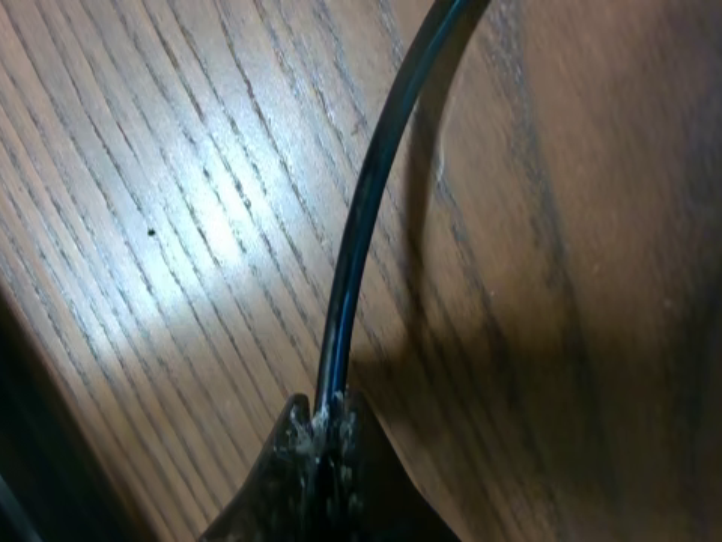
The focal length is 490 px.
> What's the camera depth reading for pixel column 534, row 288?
around 9.4 cm
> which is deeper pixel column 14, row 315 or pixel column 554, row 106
pixel column 14, row 315
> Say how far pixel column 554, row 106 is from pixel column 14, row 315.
around 13.2 cm
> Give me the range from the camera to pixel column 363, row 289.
around 10.0 cm
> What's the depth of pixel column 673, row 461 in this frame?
around 9.8 cm
